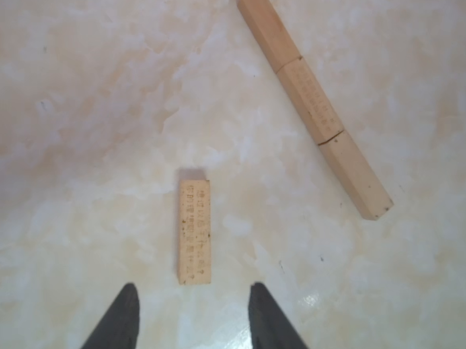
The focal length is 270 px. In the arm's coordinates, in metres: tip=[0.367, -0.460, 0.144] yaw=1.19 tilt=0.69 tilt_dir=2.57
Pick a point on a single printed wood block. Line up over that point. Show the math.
Single printed wood block: at (195, 231)
Going straight down, the gripper lands at: (169, 243)
Error right in the image ~ 0.020 m
Error up in the image ~ 0.010 m
Image right, in the arm's axes = (cos(yaw), sin(yaw)) = (cos(1.19), sin(1.19)) = (0.372, 0.928)
Image up, in the arm's axes = (-sin(yaw), cos(yaw)) = (-0.928, 0.372)
Move = error right * image right + error up * image up = 0.020 * (0.372, 0.928) + 0.010 * (-0.928, 0.372) = (-0.002, 0.022) m
New position = tip + move = (0.367, -0.460) + (-0.002, 0.022) = (0.365, -0.438) m
Distance to move = sqrt((-0.002)**2 + 0.022**2) = 0.022 m
Lined up to begin with (within 0.02 m)? 0.022 >= 0.02, so no
